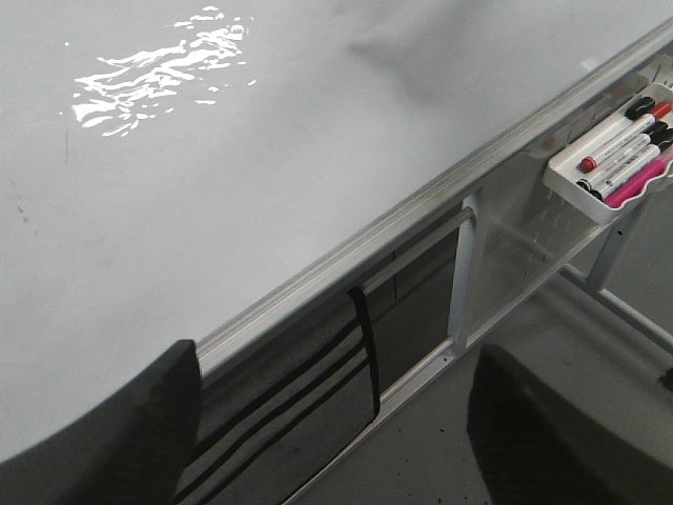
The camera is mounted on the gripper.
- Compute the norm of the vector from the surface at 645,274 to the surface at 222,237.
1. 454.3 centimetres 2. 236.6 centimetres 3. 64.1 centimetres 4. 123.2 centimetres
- 4
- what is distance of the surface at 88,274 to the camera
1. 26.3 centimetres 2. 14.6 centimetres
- 1
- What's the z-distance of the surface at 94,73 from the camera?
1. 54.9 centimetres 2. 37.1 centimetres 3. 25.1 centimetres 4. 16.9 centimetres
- 3
